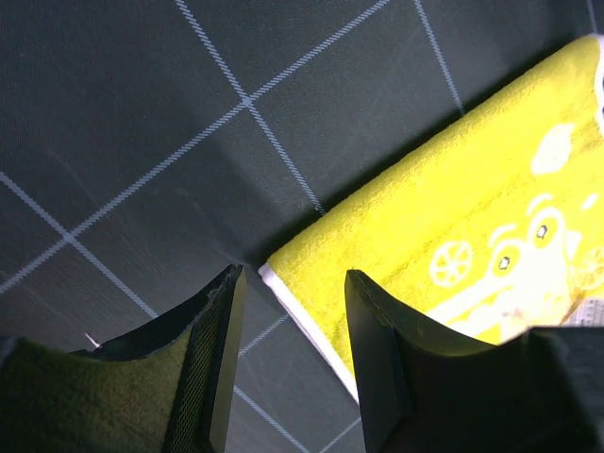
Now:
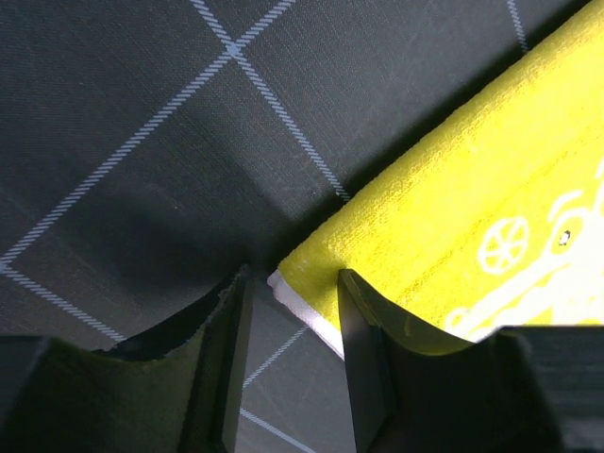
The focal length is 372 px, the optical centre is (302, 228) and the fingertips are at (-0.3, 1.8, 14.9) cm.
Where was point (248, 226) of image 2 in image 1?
[247, 227]
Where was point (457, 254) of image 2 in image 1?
[411, 266]
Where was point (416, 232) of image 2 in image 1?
[375, 243]
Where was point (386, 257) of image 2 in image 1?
[352, 261]
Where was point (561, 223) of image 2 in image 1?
[499, 249]
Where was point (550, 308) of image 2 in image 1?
[498, 325]
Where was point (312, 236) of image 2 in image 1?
[295, 238]
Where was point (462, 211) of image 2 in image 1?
[413, 231]
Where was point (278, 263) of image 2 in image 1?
[267, 257]
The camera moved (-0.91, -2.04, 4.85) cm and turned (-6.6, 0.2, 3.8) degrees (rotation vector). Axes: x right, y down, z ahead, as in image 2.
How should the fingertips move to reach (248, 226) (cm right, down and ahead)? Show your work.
Same point in image 1: (247, 227)
Lens distortion: small
Without the rotation = (247, 227) rotated by (6.6, -0.2, -3.8) degrees = (244, 188)
Parallax in y = 188 - 226 = -38 px
Pixels from centre = 188 - 228 = -40 px
Depth = (focal length * move down - pixels from centre * move ahead) / parallax = (372 * (-2.04) - (-40) * 4.85) / (-38) = (-758.88 - (-194)) / (-38) = -564.88 / (-38) = 14.9 cm
Right of the camera = (x - centre x) * depth / focal length = (248 - 302) * 14.9 / 372 = -2.2 cm
Down from the camera = (y - centre y) * depth / focal length = (226 - 228) * 14.9 / 372 = -0.1 cm
Offset = (right, down, depth) - fingertips = (-2.2, -0.1, 14.9) - (-0.3, 1.8, 14.9) = (-1.9, -1.9, 0.0) cm
Between the fingers? maybe
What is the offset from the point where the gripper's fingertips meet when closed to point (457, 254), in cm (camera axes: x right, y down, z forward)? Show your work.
Same point in image 1: (411, 266)
Lens distortion: small
Without the rotation = (411, 266) rotated by (6.6, -0.2, -3.8) degrees = (410, 216)
Parallax in x = 410 - 457 = -47 px
Pixels from centre = 410 - 302 = 108 px
Depth = (focal length * move right - pixels from centre * move ahead) / parallax = (372 * (-0.91) - 108 * 4.85) / (-47) = (-338.52 - 523.8) / (-47) = -862.32 / (-47) = 18.3 cm
Right of the camera = (x - centre x) * depth / focal length = (457 - 302) * 18.3 / 372 = 7.6 cm
Down from the camera = (y - centre y) * depth / focal length = (254 - 228) * 18.3 / 372 = 1.3 cm
Offset = (right, down, depth) - fingertips = (7.6, 1.3, 18.3) - (-0.3, 1.8, 14.9) = (7.9, -0.5, 3.4) cm
Between the fingers? no
